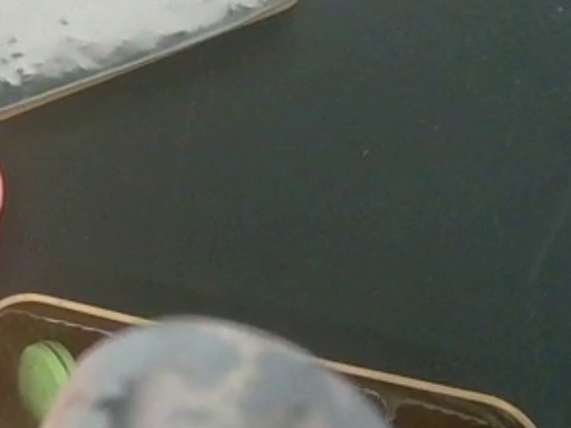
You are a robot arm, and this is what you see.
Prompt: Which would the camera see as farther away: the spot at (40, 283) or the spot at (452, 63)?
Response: the spot at (452, 63)

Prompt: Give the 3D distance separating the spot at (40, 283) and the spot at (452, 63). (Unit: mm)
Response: 221 millimeters

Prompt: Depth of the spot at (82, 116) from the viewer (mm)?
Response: 354 millimeters

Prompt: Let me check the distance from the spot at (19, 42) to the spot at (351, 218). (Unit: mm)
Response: 166 millimeters

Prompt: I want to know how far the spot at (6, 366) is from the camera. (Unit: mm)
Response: 252 millimeters

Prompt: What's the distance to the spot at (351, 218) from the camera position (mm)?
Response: 359 millimeters

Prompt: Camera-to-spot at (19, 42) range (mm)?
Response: 360 millimeters

